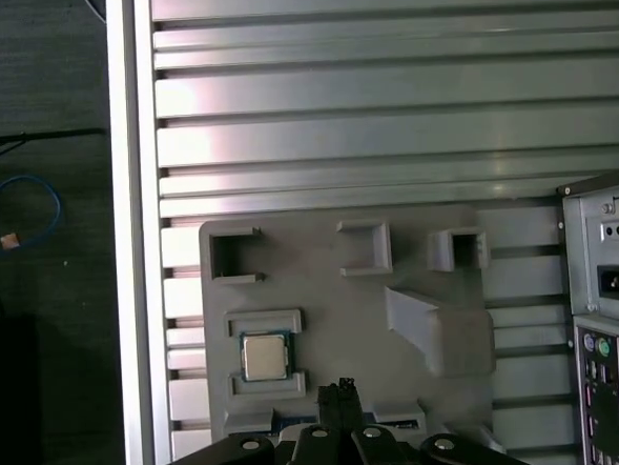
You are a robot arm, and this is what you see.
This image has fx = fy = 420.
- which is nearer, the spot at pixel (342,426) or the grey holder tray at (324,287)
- the spot at pixel (342,426)
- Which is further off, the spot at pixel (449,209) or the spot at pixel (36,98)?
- the spot at pixel (36,98)
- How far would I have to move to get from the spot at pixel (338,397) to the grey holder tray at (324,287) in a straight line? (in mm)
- 175 mm
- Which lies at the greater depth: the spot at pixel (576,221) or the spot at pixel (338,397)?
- the spot at pixel (576,221)
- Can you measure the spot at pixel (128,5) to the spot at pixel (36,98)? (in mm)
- 1099 mm
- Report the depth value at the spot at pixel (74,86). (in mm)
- 1209 mm
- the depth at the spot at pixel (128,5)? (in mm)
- 342 mm
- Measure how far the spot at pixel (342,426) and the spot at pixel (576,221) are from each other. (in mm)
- 290 mm
